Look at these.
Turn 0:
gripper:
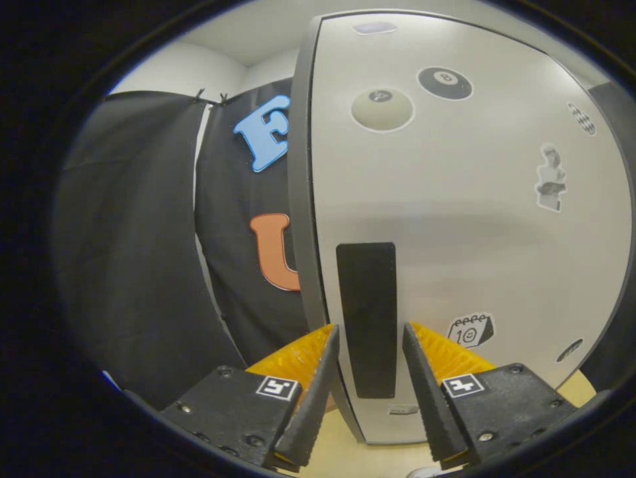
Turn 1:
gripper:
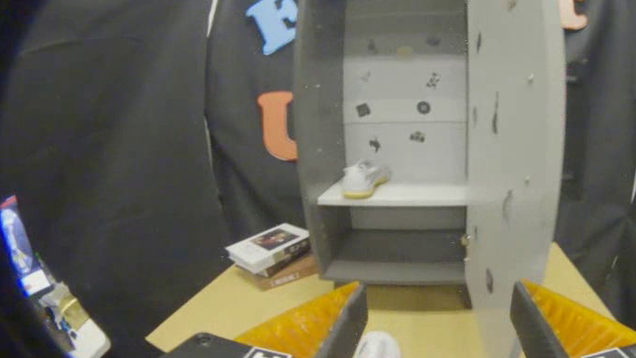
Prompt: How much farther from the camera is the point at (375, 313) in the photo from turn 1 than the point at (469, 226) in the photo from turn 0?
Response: 43.9 centimeters.

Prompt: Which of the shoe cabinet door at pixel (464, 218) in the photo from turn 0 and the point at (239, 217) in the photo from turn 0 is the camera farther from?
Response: The point at (239, 217) in the photo from turn 0.

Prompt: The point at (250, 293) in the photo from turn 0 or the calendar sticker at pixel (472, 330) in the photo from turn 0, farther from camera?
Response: The point at (250, 293) in the photo from turn 0.

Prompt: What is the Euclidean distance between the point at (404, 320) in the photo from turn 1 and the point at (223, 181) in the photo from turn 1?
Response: Approx. 72.3 centimeters.

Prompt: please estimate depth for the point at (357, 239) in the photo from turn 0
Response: Approx. 12.9 centimeters.

